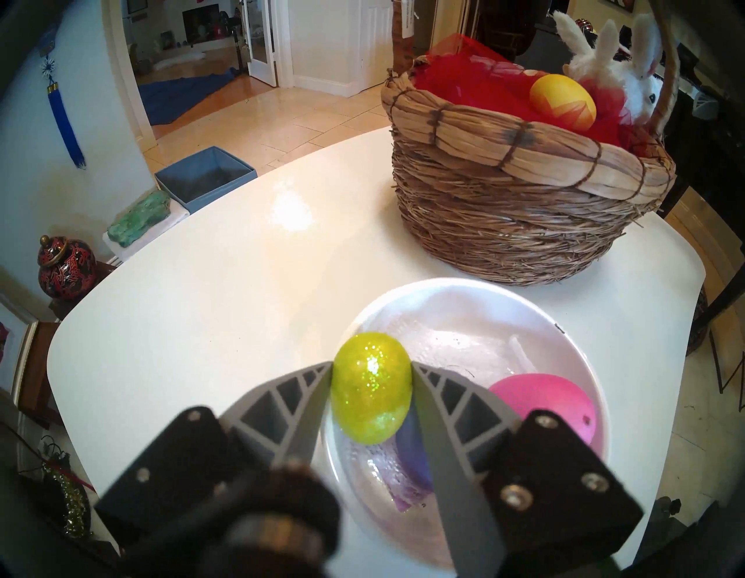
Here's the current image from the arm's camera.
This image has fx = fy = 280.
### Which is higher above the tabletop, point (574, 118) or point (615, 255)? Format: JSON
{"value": "point (574, 118)"}

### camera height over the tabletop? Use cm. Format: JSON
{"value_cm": 17.5}

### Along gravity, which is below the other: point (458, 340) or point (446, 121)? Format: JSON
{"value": "point (458, 340)"}

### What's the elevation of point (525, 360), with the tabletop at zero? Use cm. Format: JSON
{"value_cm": 2.8}

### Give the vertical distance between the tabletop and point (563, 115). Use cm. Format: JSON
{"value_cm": 12.0}

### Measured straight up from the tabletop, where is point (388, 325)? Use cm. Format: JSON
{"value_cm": 4.0}

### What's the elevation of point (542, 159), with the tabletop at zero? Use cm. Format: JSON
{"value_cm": 11.6}

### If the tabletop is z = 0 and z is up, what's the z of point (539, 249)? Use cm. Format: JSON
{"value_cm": 5.1}

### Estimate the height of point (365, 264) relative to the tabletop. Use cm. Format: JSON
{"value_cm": 0.0}

